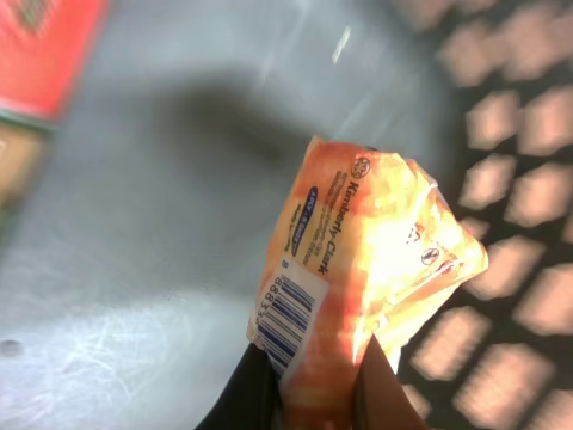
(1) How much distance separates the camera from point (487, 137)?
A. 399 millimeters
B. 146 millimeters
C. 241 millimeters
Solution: B
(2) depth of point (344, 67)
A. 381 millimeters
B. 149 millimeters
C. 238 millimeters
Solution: B
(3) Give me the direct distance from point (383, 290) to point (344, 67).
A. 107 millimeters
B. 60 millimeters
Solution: A
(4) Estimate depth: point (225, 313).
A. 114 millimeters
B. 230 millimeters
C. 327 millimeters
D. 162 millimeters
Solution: D
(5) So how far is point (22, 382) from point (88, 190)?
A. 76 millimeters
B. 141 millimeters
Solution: A
